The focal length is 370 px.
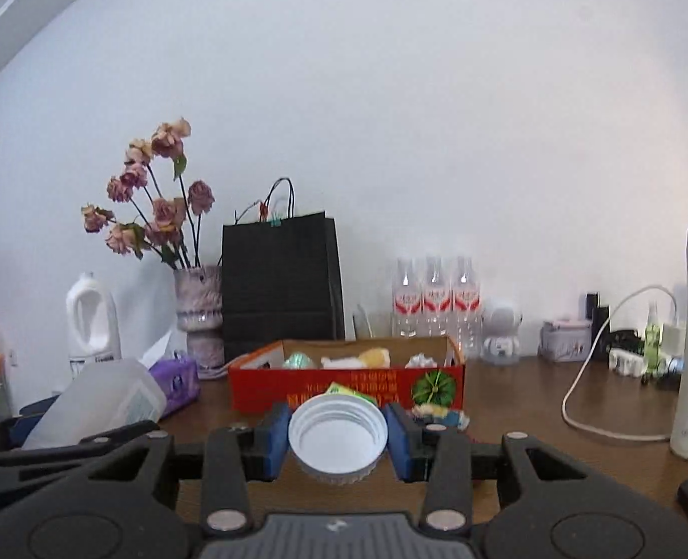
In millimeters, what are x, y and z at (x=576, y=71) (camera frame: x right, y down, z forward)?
(576, -544, 696)

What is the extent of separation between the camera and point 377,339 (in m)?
0.671

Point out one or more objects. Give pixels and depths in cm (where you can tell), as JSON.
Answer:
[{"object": "jar", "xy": [101, 403], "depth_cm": 15.4}, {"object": "cable", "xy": [574, 385]}, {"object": "white screw cap", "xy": [337, 435], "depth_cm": 11.3}, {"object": "red cardboard box", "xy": [270, 386], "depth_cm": 48.8}]

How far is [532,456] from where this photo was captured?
7.5 cm

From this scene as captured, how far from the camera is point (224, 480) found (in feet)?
0.209

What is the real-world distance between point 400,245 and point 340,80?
44.2cm

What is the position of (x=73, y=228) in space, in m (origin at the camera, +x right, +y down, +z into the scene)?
(-0.940, -0.209, 1.050)

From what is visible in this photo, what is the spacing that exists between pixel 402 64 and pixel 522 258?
21.13 inches

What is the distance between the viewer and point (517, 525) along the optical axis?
47mm

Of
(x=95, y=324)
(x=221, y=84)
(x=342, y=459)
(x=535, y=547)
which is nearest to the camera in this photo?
(x=535, y=547)

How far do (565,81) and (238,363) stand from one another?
954 millimetres

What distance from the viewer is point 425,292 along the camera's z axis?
75.3cm

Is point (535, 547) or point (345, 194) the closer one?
point (535, 547)

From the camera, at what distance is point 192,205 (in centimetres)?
73.5

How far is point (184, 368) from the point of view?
0.545 meters

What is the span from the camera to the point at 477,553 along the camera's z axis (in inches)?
1.70

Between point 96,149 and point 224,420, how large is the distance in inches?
43.12

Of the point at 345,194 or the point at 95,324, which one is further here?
the point at 345,194
